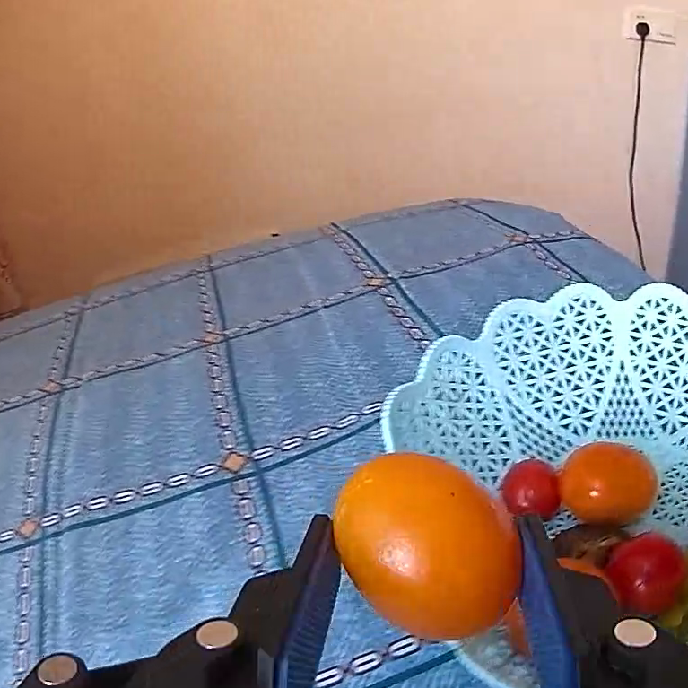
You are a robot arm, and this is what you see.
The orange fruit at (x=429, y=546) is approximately 4 centimetres in width.
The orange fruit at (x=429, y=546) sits 10 centimetres from the camera.
